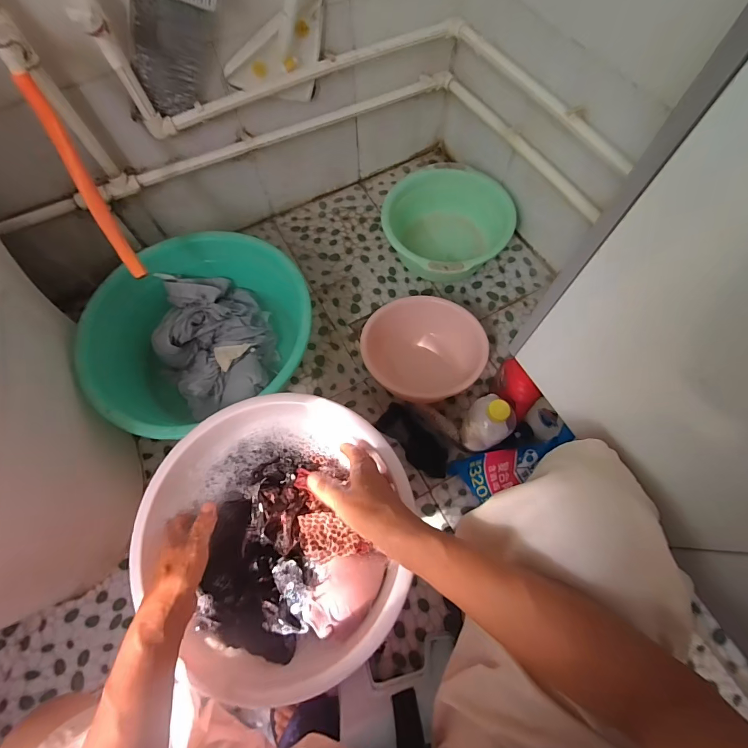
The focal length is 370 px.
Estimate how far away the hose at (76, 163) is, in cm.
63.6
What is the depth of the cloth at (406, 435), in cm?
84.6
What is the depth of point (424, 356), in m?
0.82
